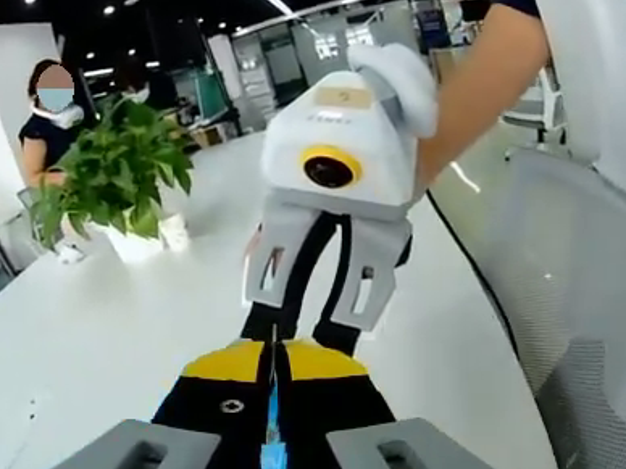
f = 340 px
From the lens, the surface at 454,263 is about 43 cm away.
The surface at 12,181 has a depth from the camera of 218 cm.
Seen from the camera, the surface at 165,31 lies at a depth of 136 cm.
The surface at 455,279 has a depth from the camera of 41 cm.
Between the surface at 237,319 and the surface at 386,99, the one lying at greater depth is the surface at 237,319.
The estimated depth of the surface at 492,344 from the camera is 30 cm.
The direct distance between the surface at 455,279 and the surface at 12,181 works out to 343 cm.
